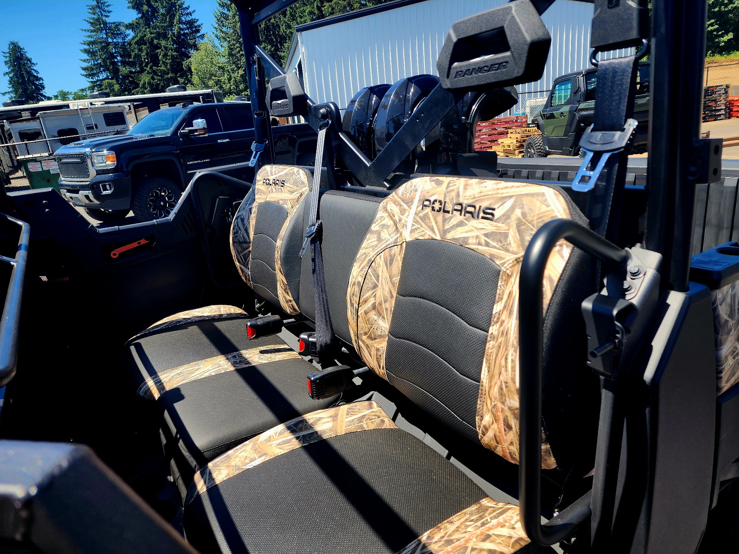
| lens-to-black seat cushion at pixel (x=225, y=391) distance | 1.66 metres |
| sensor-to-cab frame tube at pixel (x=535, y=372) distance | 0.88 metres |
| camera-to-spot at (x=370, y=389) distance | 1.75 metres |
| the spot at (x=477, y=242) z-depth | 1.21 metres |
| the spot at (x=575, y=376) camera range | 1.09 metres |
